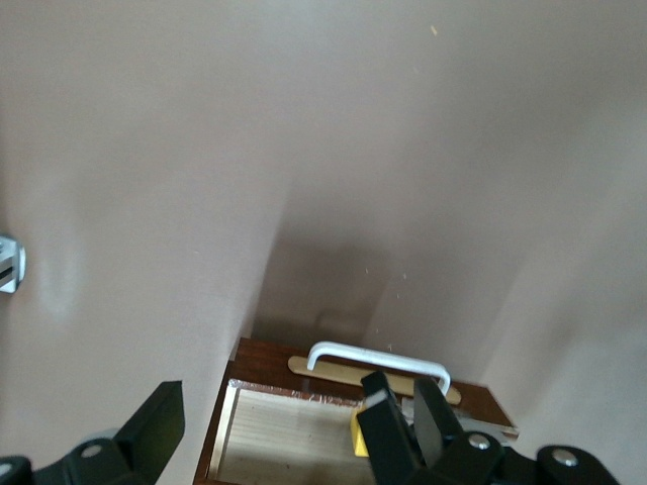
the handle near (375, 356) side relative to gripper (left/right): right
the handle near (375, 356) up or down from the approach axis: down
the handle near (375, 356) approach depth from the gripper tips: 10.4 in
